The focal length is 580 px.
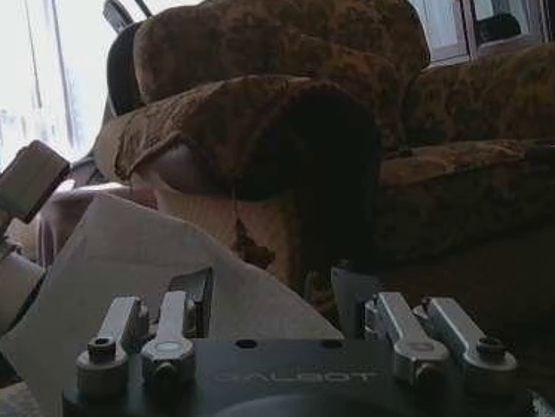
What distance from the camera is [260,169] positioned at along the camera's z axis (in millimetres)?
987

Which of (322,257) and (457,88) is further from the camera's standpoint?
(457,88)

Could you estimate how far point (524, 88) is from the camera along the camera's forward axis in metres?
1.475

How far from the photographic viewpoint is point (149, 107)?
1323 millimetres

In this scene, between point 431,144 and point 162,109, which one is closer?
point 162,109

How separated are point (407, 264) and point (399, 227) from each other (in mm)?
94

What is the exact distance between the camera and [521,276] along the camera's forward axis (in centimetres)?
133.3

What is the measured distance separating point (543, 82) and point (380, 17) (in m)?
0.615

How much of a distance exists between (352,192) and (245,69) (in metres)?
0.655

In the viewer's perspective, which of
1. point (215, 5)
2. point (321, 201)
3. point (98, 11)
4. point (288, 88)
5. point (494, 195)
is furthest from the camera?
point (98, 11)

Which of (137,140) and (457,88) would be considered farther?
(457,88)

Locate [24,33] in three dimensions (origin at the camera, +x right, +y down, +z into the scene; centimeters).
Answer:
(-146.7, -101.2, 320.4)

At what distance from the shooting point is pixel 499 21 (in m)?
2.856

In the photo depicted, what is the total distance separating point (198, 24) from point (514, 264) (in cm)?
101.5

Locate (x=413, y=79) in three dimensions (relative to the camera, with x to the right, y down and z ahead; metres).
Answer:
(0.435, -0.418, 1.867)

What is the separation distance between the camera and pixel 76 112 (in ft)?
10.990

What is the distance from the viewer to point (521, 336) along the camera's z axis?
4.568ft

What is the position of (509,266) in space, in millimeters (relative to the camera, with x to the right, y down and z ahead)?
(506, 124, 1312)

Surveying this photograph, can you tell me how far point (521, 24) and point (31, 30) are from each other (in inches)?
103.67

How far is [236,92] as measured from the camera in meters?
0.967

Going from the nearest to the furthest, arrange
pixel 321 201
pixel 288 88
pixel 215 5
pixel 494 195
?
1. pixel 288 88
2. pixel 321 201
3. pixel 494 195
4. pixel 215 5

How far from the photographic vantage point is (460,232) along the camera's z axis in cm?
118.1

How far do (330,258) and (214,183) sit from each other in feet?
0.825
